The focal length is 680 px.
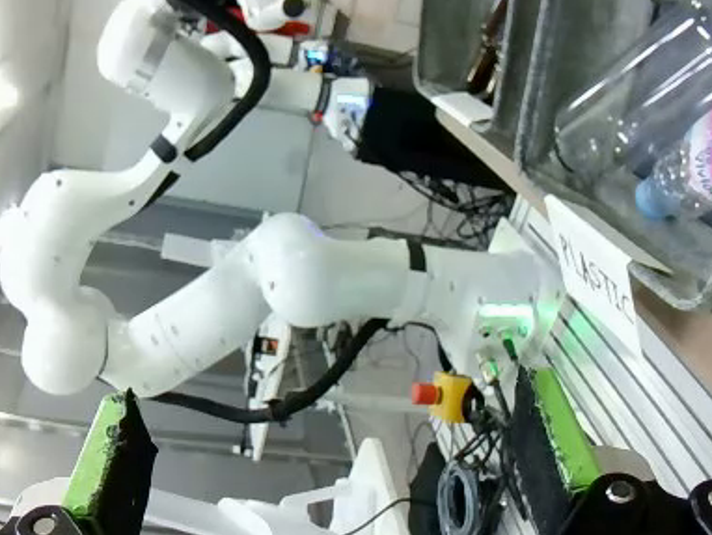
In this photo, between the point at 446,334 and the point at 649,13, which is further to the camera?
the point at 446,334

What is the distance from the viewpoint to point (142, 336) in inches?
31.90

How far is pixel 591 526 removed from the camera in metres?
0.10

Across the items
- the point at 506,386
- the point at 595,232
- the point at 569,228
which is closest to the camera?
the point at 595,232

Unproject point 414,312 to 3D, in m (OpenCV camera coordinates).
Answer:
(0.079, 0.060, 0.911)

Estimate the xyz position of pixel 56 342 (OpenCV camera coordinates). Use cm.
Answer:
(-34.9, 9.1, 74.2)

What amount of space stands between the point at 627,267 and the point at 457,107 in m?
0.38

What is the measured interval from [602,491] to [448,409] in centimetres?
94.9

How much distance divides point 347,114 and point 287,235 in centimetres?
114.2

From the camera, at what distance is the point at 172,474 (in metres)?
3.37

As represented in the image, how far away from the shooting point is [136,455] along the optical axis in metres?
0.12

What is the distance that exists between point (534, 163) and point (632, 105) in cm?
10.6

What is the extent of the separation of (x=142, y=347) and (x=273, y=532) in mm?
376

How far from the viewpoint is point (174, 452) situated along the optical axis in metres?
3.49

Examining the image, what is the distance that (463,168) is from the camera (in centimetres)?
190.4

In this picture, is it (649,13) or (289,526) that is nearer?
(649,13)

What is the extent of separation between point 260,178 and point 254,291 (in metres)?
4.34

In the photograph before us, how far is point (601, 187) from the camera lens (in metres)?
0.58

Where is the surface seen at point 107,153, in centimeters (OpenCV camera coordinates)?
(-204.2, -92.9, 528.4)

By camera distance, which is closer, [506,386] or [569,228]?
[569,228]

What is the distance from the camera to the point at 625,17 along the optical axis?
1.800ft

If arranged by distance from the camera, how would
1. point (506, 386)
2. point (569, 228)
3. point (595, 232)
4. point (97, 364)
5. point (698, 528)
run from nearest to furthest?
point (698, 528) → point (595, 232) → point (569, 228) → point (97, 364) → point (506, 386)

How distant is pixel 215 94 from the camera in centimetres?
75.1
